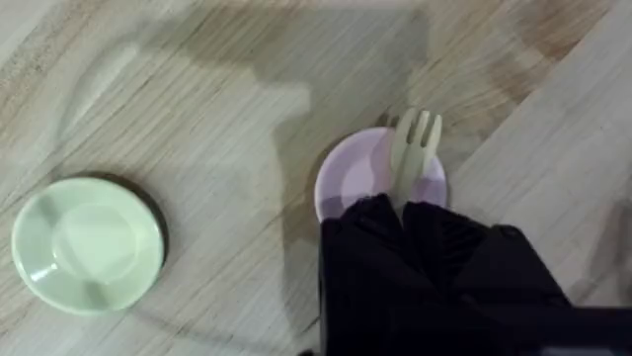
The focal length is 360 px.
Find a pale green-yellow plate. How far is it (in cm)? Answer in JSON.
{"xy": [88, 243], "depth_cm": 20.3}
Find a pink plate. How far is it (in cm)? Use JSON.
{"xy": [345, 173], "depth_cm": 21.1}
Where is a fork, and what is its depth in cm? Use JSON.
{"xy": [412, 149], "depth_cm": 20.5}
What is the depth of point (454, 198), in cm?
22.8
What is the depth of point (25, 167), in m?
0.198
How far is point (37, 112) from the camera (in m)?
0.195
